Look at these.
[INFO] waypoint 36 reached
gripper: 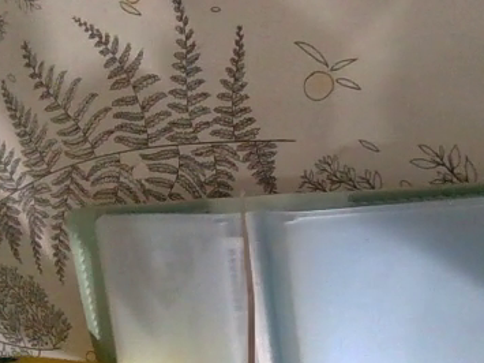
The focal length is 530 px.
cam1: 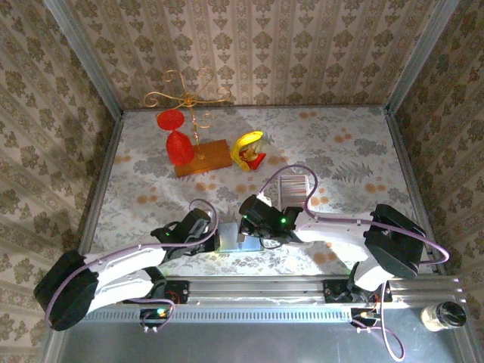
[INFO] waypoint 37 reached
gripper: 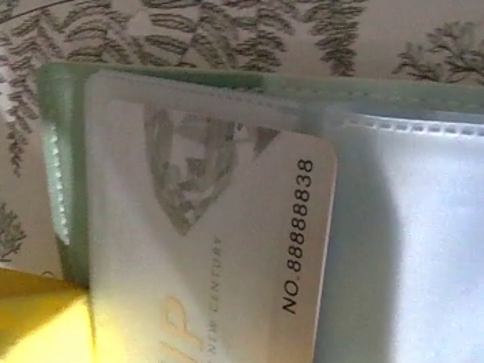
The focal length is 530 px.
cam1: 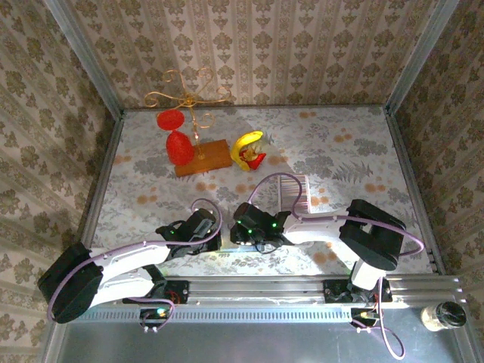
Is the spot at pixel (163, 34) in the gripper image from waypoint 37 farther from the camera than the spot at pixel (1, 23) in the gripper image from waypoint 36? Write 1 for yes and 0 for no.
0
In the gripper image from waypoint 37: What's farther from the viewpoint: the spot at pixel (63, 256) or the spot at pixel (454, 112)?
The spot at pixel (63, 256)
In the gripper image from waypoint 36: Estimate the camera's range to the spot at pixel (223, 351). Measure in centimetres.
Roughly 15 centimetres
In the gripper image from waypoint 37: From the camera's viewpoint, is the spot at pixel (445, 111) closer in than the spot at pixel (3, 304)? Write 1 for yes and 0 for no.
1
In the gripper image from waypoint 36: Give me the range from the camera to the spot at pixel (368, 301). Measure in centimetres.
Roughly 13 centimetres
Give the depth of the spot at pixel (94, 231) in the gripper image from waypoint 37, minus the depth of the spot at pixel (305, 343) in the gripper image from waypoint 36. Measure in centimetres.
-2 centimetres
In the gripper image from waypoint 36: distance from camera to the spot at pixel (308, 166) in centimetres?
Roughly 15 centimetres
